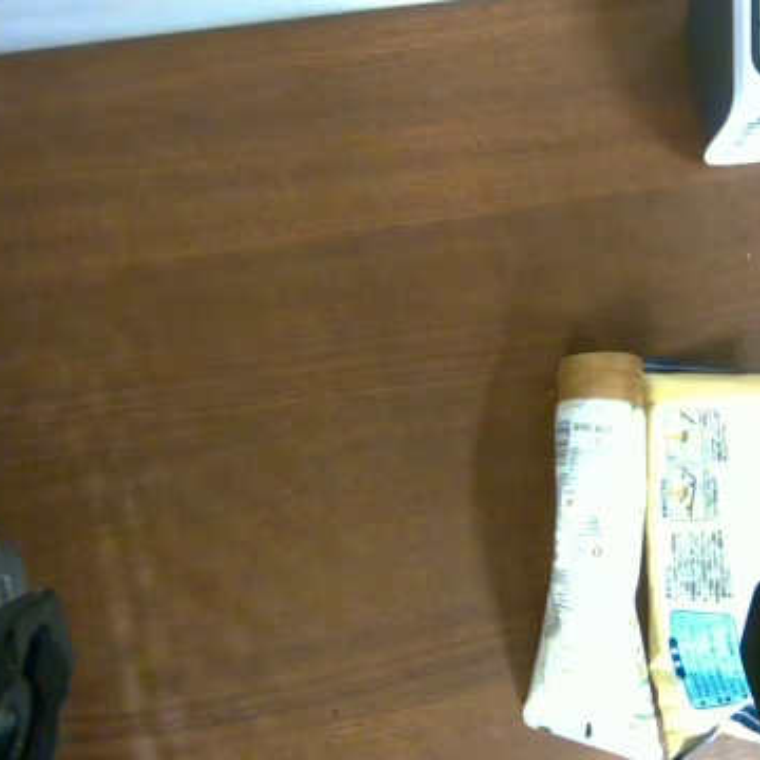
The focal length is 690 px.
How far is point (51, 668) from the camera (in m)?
0.090
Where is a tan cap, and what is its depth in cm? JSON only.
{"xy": [600, 376], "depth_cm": 37.1}
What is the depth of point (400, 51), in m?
0.449
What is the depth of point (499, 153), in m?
0.444
